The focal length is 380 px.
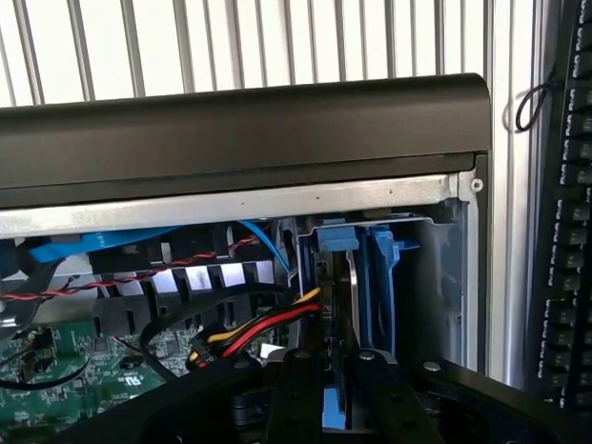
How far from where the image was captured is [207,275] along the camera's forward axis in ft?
0.726

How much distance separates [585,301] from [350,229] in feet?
0.881

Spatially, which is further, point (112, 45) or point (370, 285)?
point (112, 45)

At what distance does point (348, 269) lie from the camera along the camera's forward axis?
0.555ft

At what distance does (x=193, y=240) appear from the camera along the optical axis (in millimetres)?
209

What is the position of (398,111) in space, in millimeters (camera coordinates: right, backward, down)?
(37, -137, -41)

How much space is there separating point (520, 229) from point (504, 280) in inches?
1.91

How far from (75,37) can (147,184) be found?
0.763ft

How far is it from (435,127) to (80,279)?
0.224m

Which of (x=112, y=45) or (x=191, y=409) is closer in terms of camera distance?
(x=191, y=409)

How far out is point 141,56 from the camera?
299mm

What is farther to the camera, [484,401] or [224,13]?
[224,13]

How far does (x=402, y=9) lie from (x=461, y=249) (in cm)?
22.9

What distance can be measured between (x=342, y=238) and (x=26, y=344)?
0.984 feet

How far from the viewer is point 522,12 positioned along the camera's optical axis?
0.299 metres

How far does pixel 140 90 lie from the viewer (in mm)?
304

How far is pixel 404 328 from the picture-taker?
21.2 cm

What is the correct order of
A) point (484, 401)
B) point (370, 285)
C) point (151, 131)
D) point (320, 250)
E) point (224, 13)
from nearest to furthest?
point (484, 401), point (151, 131), point (320, 250), point (370, 285), point (224, 13)

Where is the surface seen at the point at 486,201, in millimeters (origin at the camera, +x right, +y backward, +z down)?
(75, -146, -8)

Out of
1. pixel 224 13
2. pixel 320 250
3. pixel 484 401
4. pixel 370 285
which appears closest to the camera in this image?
pixel 484 401

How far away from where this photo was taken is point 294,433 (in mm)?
71

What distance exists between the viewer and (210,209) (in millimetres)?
143

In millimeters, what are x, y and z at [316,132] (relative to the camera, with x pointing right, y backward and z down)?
(7, -138, -33)
